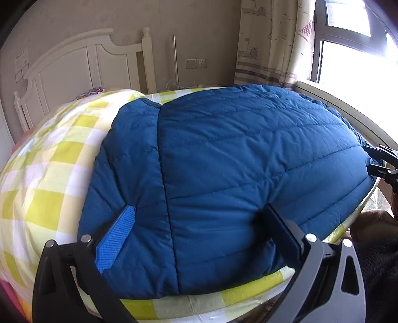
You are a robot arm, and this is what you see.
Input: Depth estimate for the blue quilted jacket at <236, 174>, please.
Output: 11.4 cm
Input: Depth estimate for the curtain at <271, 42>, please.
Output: 64.5 cm
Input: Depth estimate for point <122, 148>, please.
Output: 13.4 cm
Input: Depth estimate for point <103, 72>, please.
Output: 88.9 cm
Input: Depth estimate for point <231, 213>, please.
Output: 10.0 cm
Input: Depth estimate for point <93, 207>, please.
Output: 9.8 cm
